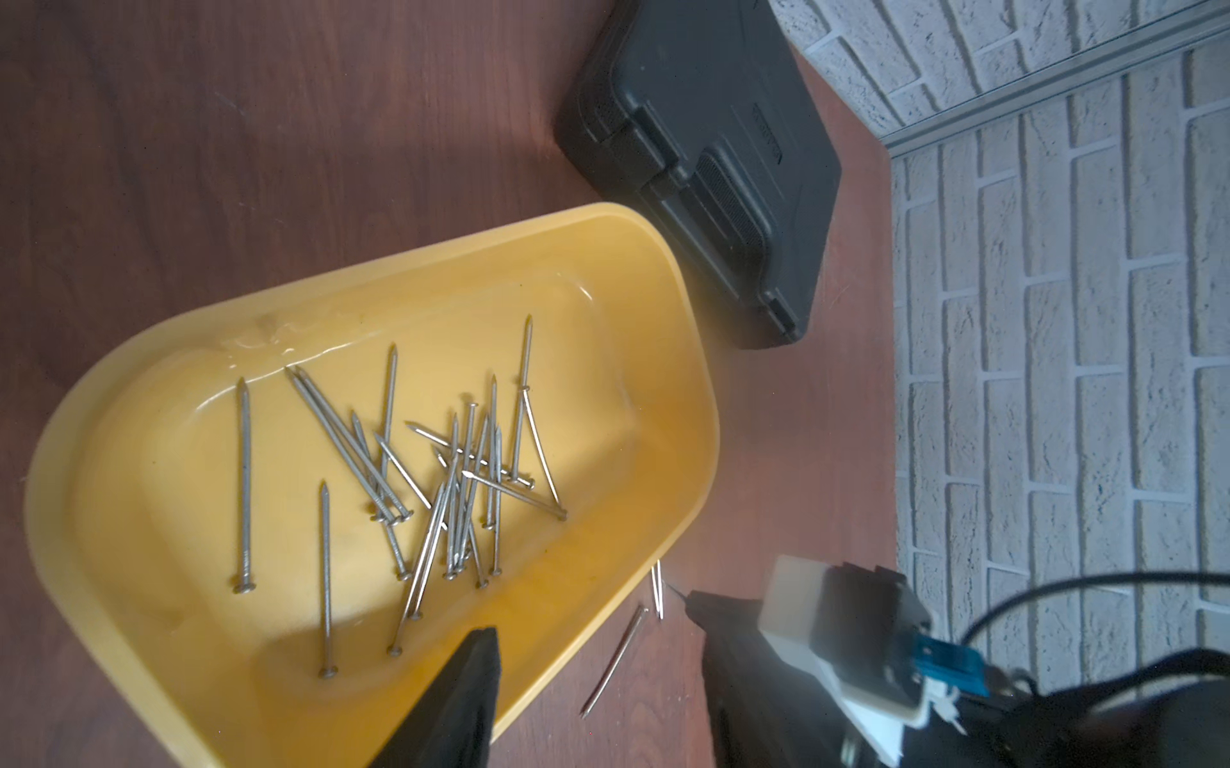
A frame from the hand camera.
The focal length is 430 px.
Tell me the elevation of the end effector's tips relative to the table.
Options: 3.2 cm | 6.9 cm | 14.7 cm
14.7 cm
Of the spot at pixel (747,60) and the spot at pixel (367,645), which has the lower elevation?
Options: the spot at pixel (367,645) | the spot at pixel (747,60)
the spot at pixel (367,645)
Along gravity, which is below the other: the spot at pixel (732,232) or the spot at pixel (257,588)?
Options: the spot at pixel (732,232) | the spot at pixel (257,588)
the spot at pixel (257,588)
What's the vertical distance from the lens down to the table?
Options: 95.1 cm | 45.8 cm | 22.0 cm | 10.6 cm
22.0 cm
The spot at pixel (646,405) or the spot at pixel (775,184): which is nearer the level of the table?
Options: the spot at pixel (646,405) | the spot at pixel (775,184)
the spot at pixel (646,405)
